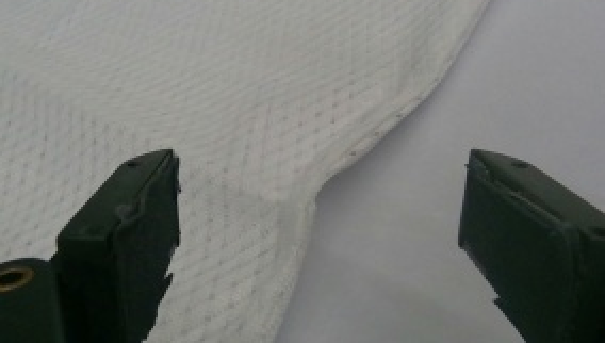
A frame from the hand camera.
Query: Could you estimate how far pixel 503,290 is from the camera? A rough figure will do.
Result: It's about 9 cm away.
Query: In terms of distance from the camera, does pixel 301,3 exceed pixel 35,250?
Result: yep
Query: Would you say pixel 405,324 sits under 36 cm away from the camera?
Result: yep
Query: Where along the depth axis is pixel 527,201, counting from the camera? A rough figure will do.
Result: Approximately 8 cm.
